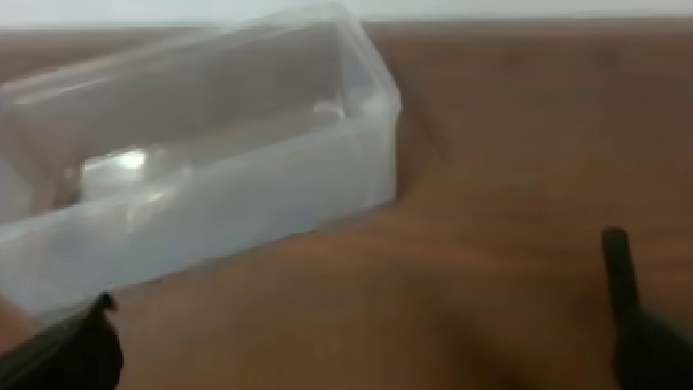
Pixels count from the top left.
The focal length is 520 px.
the container located at (180,151) fingertip range (cm): 44
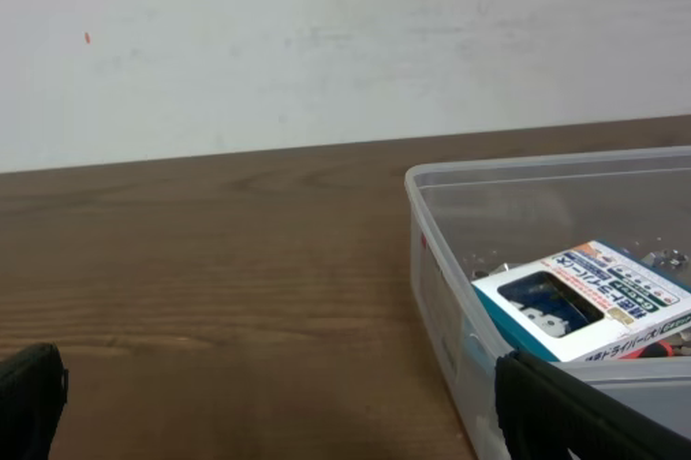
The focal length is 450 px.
the container located at (501,209) fingertip range (cm): 30
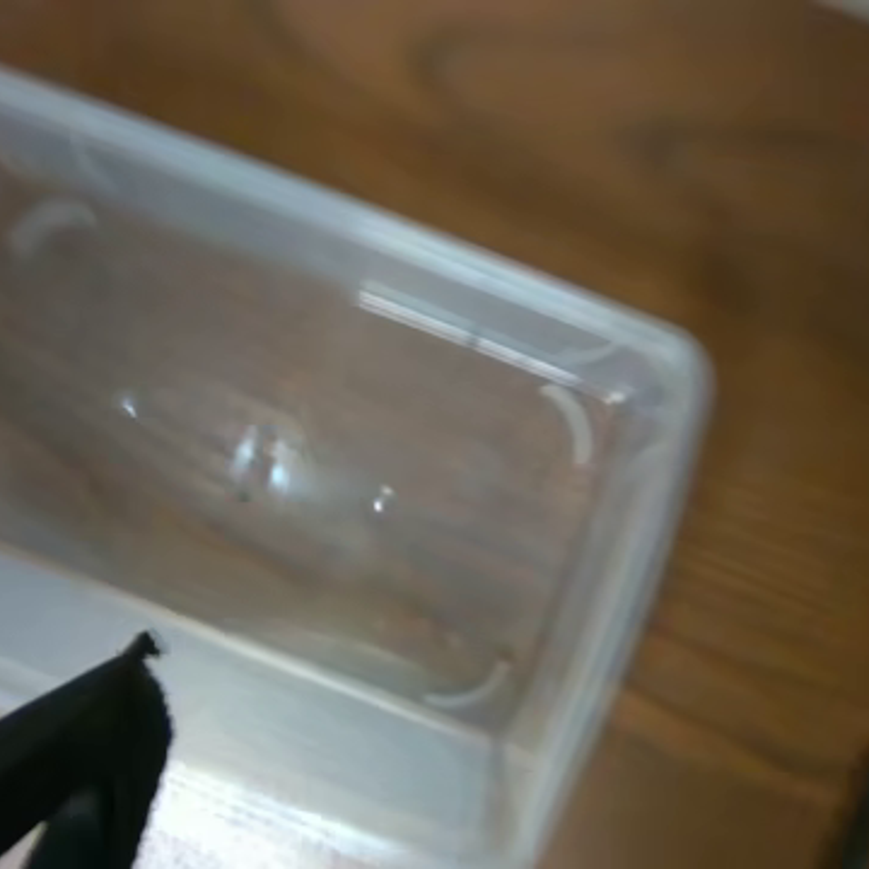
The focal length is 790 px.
the container located at (172,401) fingertip range (cm): 30
